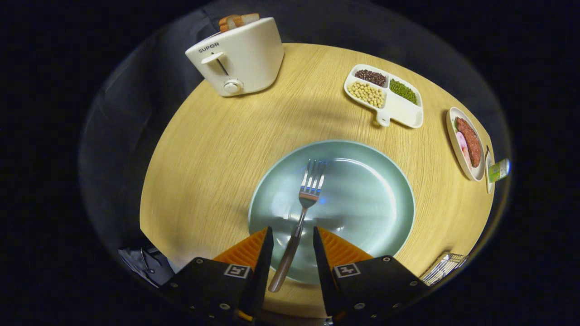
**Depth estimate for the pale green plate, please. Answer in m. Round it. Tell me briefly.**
Roughly 0.18 meters from the viewpoint.

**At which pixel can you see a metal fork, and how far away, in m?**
column 303, row 213, 0.18 meters

